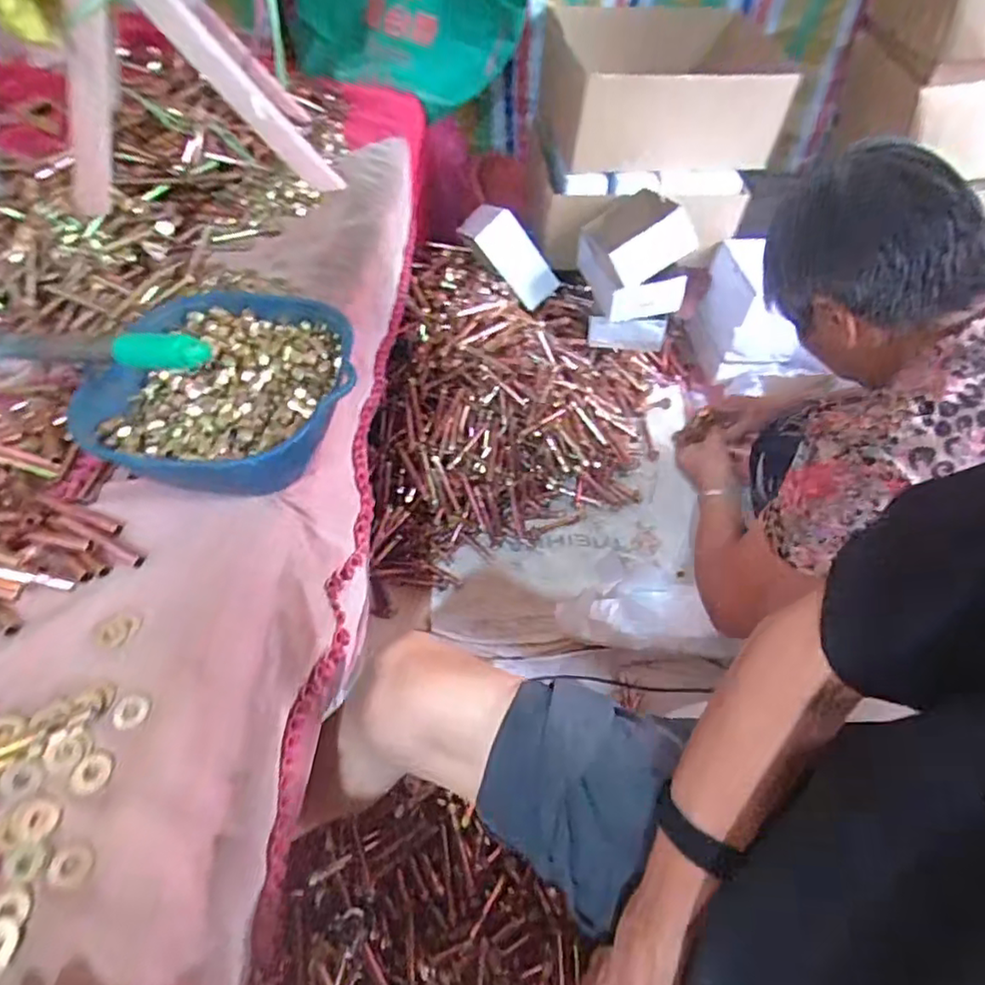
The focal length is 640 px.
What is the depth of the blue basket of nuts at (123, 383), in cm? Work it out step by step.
Endpoints: (75, 390), (351, 389)
Physical size ≈ 25.7 cm
Apparent size = sqrt((351 - 75)^2 + (390 - 389)^2) = 276 px
Depth = focal length * physical size / apparent size = 640 * 25.7 / 276 = 59.6 cm
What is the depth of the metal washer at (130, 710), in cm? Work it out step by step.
Endpoints: (111, 712), (149, 712)
Physical size ≈ 2.7 cm
Apparent size = 149 - 111 = 38 px
Depth = focal length * physical size / apparent size = 640 * 2.7 / 38 = 45.5 cm
